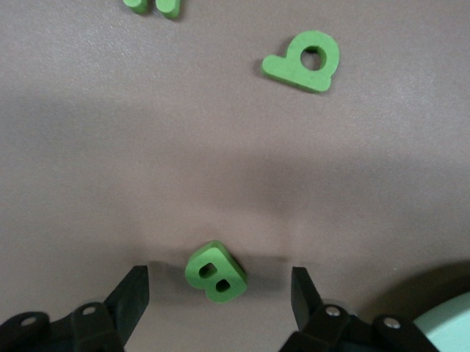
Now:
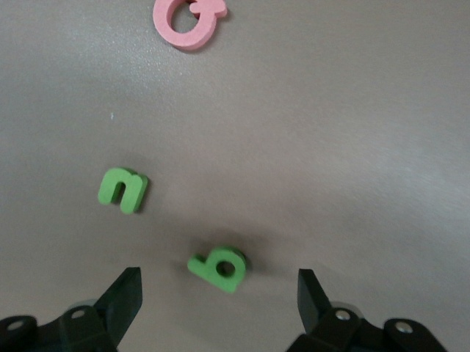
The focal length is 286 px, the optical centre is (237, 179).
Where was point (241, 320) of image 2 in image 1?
[339, 137]
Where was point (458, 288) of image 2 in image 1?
out of view
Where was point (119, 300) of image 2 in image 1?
on the gripper
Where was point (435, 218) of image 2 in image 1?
out of view
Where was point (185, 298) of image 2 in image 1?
[264, 126]
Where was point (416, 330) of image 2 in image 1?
on the gripper
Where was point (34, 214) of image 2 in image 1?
[39, 63]
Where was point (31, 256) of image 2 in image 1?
[51, 125]
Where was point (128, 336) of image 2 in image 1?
[201, 199]
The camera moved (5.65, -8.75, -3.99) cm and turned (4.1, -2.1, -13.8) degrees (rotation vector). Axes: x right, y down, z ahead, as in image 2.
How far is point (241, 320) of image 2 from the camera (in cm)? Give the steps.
In image 1: (339, 137)
Lens distortion: small
With the camera's turn undone = (339, 137) rotated by (-4.1, 2.1, 13.8) degrees = (355, 184)
Disparity in y = 184 - 320 = -136 px
Pixels from centre = 184 - 179 = 5 px
Depth = (focal length * move down - pixels from centre * move ahead) / disparity = (286 * (-8.75) - 5 * (-3.99)) / (-136) = (-2502.5 - (-19.95)) / (-136) = -2482.55 / (-136) = 18.3 cm
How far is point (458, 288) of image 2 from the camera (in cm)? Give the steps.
In image 1: out of view, so can't triangulate
Estimated depth: about 16.8 cm
